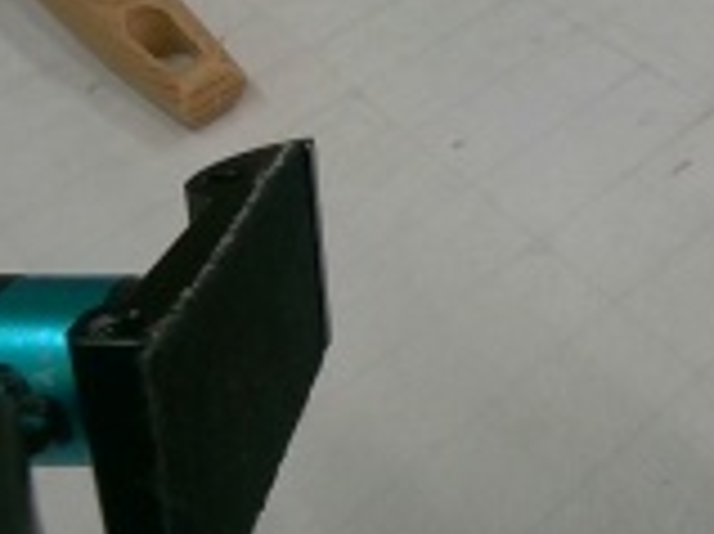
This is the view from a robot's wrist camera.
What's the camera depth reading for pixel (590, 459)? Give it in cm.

about 14.6cm

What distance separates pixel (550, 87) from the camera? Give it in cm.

about 19.8cm

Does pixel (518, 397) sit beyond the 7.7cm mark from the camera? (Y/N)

Y

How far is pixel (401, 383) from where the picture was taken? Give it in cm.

about 16.2cm

